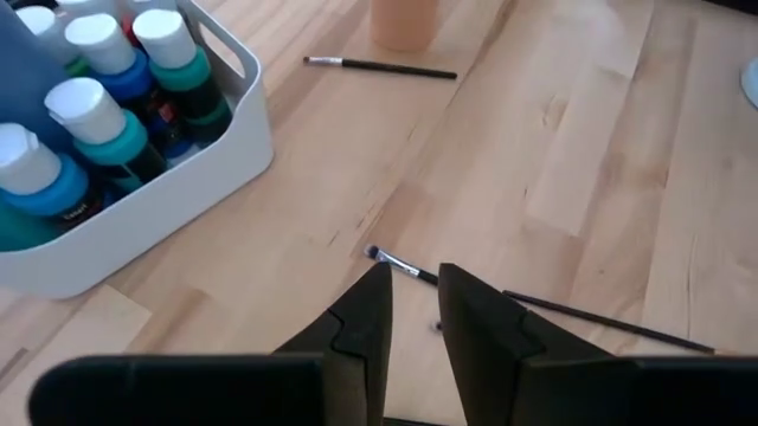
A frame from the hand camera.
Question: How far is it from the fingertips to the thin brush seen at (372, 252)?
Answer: 15.7 centimeters

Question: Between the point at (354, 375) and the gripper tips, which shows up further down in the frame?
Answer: the point at (354, 375)

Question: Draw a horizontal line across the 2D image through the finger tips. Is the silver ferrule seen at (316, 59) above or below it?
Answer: above

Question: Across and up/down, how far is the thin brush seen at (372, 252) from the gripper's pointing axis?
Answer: left by 1.7 centimeters, down by 5.9 centimeters

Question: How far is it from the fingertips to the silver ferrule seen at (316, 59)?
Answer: 30.2 centimeters

